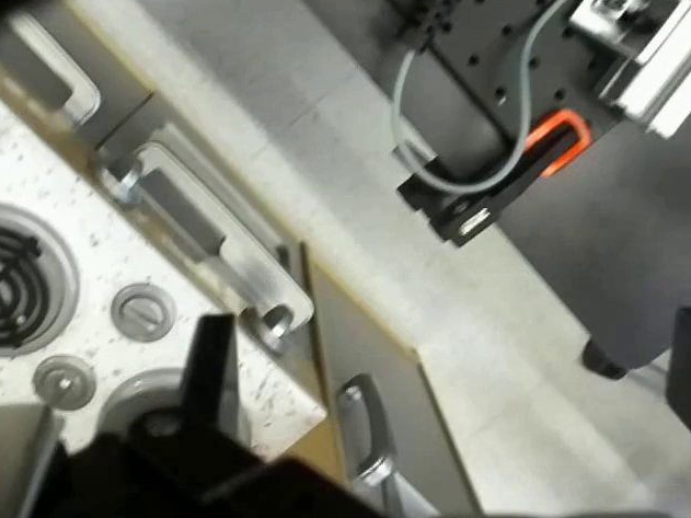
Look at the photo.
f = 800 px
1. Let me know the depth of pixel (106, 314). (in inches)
26.2 in.
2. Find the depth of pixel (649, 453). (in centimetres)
Maybe 142.6 cm.
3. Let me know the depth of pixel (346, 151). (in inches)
Its depth is about 47.7 in.
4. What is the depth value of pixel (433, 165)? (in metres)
Its depth is about 0.506 m.
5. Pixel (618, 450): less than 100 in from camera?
yep
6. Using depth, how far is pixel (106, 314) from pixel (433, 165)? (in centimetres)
31.8 cm
